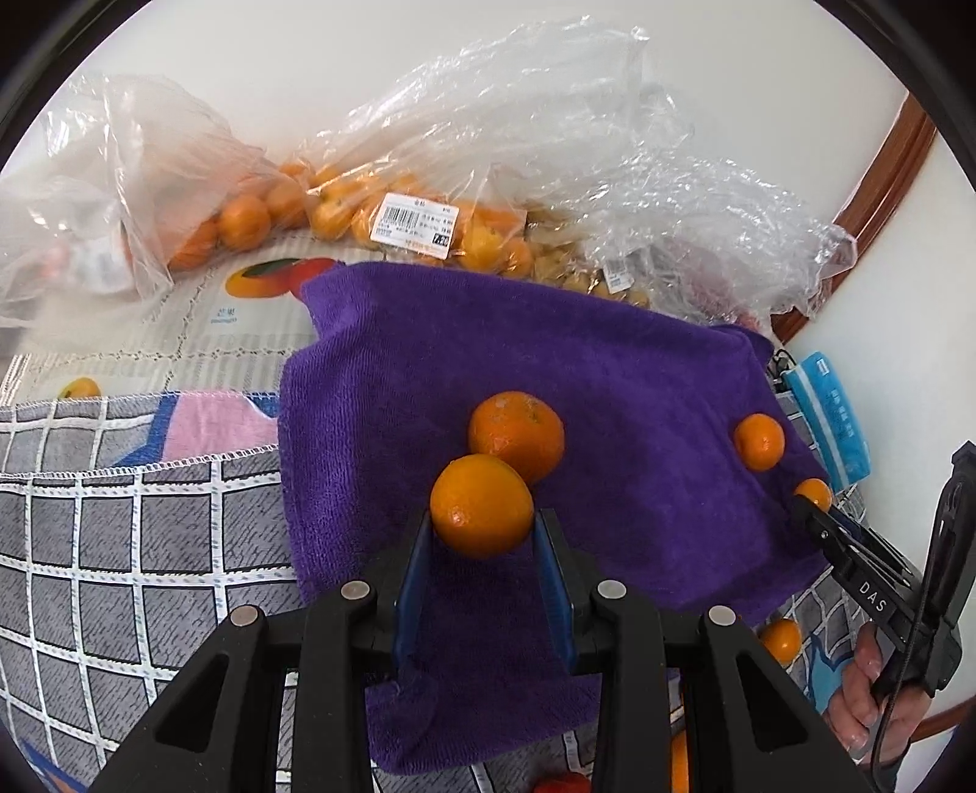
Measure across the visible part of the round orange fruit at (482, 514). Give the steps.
Actual span ≈ 3.2 cm
Endpoints: (464, 457), (496, 554)
Span in pixels = √((496 − 464)² + (554 − 457)²) = 102 px
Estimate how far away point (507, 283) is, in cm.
19.5
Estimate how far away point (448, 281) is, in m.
0.183
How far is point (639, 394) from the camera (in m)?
0.229
